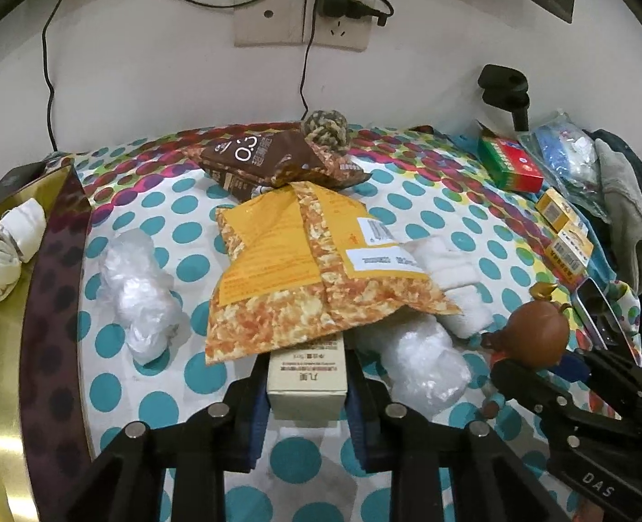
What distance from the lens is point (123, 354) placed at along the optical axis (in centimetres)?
12.9

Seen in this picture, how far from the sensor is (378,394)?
0.085 meters

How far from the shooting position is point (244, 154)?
0.664 ft

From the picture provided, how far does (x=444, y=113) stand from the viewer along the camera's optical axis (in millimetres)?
378

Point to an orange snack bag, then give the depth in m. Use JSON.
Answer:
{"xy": [311, 268], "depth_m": 0.110}

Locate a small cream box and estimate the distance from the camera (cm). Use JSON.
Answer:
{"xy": [308, 380], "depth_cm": 9.1}

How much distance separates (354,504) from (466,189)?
0.321 metres

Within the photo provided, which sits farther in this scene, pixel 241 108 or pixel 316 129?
pixel 241 108

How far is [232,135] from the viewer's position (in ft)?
1.033

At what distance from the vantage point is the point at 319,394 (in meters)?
0.088

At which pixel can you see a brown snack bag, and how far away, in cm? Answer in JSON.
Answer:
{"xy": [266, 159], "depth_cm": 20.0}

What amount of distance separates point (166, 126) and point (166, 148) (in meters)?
0.059

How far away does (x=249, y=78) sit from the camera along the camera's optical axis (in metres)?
0.298

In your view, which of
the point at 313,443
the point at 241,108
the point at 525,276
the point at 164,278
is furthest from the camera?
the point at 241,108

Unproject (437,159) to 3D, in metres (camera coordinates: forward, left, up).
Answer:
(0.334, -0.156, 0.138)

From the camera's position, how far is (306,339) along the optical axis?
0.094 metres

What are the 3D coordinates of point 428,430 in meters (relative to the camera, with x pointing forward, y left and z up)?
(0.061, -0.030, -0.045)

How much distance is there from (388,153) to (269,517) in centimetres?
35.4

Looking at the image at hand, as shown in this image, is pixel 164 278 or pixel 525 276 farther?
pixel 525 276

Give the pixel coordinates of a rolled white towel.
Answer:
[3, 250]

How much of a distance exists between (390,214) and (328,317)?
161 mm
